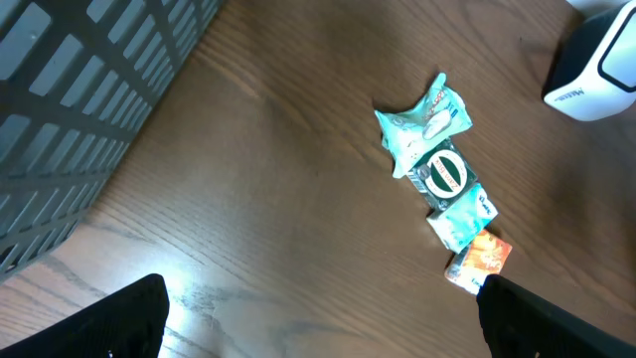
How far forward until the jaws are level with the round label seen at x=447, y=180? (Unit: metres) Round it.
0.27 metres along the approach axis.

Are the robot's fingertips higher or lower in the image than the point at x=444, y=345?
The robot's fingertips are higher in the image.

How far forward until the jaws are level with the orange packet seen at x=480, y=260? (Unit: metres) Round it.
0.23 metres along the approach axis.

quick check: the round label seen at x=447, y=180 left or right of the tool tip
Right, that's it.

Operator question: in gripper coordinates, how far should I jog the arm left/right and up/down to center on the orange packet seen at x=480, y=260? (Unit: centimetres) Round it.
It's 19 centimetres to the right and 18 centimetres down.

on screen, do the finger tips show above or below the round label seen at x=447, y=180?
In the image, the finger tips are below the round label seen at x=447, y=180.

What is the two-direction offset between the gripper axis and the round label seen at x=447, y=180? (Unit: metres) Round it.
The alignment correction needed for the round label seen at x=447, y=180 in the tool frame is 0.15 metres to the right and 0.09 metres down.

